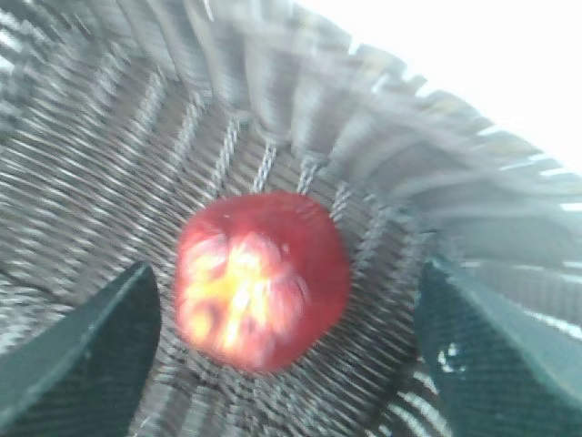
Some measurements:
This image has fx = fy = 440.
Prompt: Give me the depth of the surface at (245, 181).
[A] 0.289m
[B] 0.204m
Response: B

Prompt: I want to know how far the surface at (300, 90) is from the camera.
[A] 0.142m
[B] 0.309m
Response: A

Prompt: Relative to the camera, is the surface at (461, 365) farther off than the surface at (45, 312)?
[A] Yes
[B] No
Response: B

Prompt: Where along the depth axis is the surface at (174, 200), counting from the camera?
[A] 0.303m
[B] 0.208m
Response: B

Prompt: From this vantage point, how far off is the surface at (149, 70)?
[A] 0.112m
[B] 0.201m
Response: B

